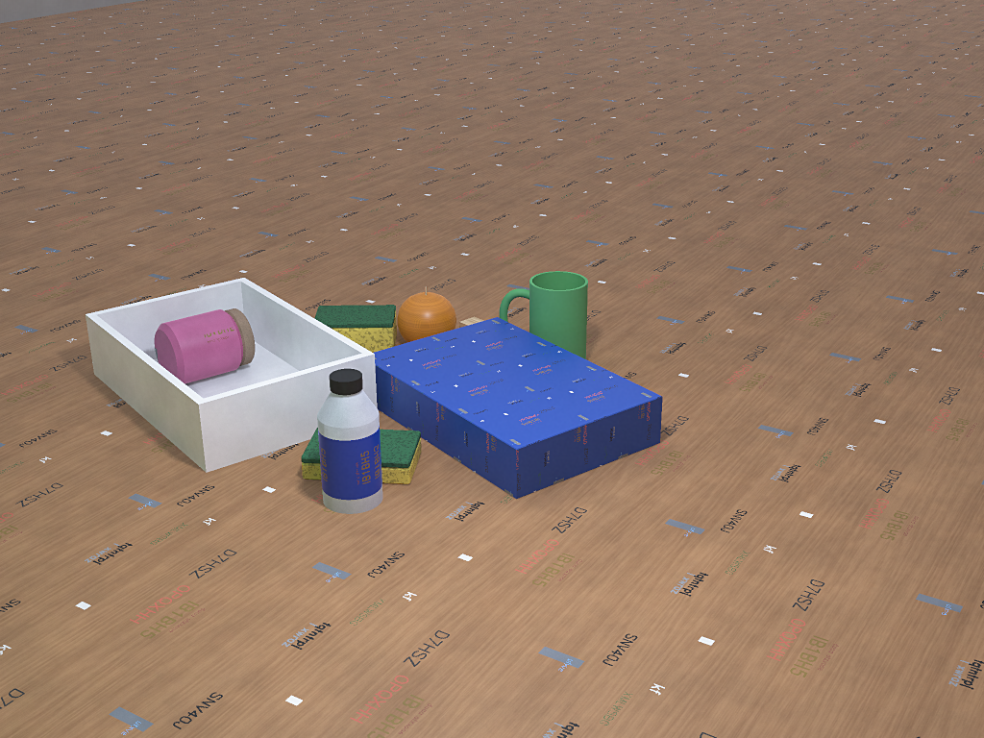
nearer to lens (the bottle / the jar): the bottle
